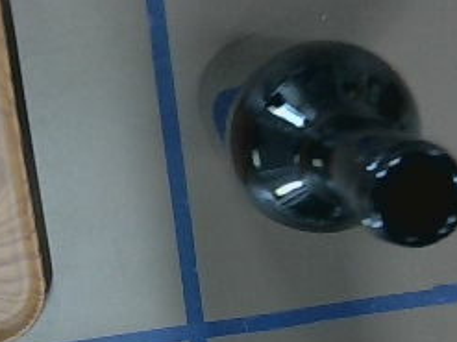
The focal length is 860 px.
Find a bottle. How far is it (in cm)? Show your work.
Pixel: (317, 128)
Edge pixels: (251, 199), (409, 93)
Size in pixels = sqrt((409 - 251)^2 + (199 - 93)^2) = 190 px
Real size: about 7.5 cm
Depth = focal length * real size / size in pixels = 860 * 7.5 / 190 = 33.9 cm
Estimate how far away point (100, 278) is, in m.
0.47
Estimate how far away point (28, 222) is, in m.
0.46
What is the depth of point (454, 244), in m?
0.47
